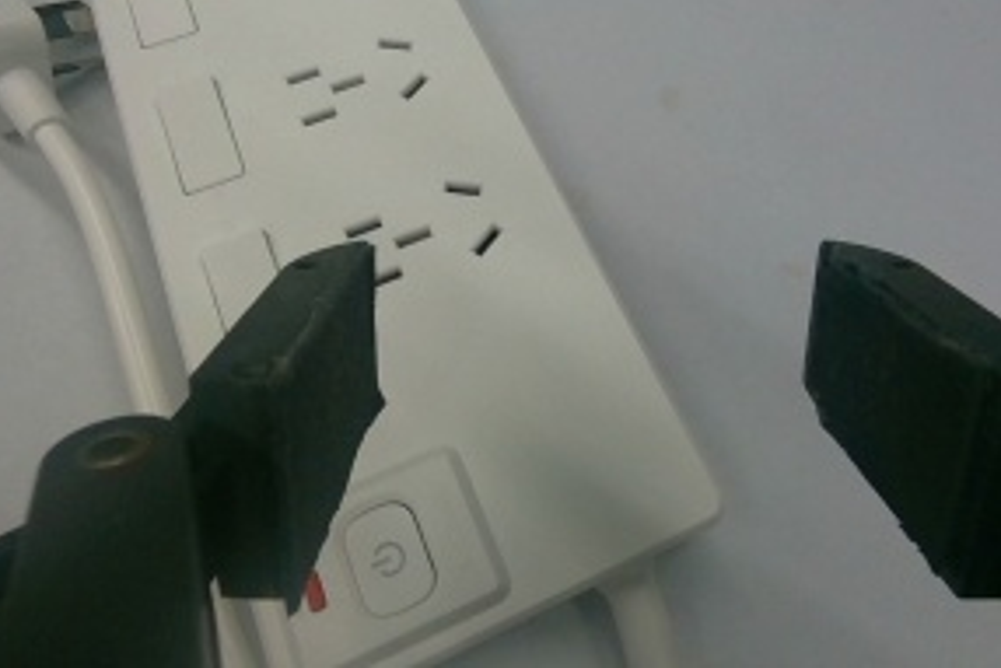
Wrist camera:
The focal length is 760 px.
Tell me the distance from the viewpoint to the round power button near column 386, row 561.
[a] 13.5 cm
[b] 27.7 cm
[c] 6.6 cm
a
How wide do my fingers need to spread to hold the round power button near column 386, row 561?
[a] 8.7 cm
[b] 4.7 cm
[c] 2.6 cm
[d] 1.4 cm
d
